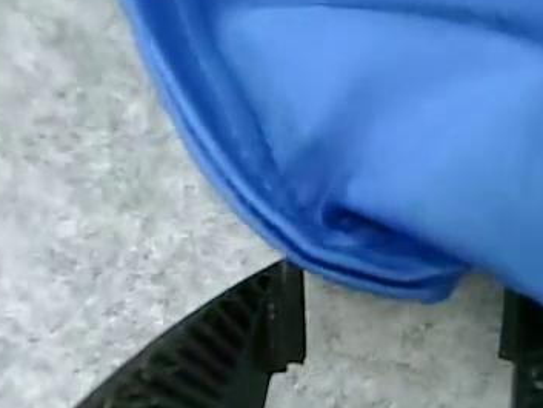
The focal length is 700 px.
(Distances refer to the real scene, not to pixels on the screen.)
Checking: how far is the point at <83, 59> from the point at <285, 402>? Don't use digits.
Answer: Eight centimetres
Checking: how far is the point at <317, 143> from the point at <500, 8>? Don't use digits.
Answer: Four centimetres
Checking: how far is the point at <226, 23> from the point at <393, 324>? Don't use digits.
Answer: Seven centimetres
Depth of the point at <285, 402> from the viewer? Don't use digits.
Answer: Fifteen centimetres
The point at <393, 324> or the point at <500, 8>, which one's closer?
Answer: The point at <500, 8>
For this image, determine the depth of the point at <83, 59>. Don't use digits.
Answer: Twelve centimetres
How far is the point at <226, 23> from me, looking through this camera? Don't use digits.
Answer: Twelve centimetres
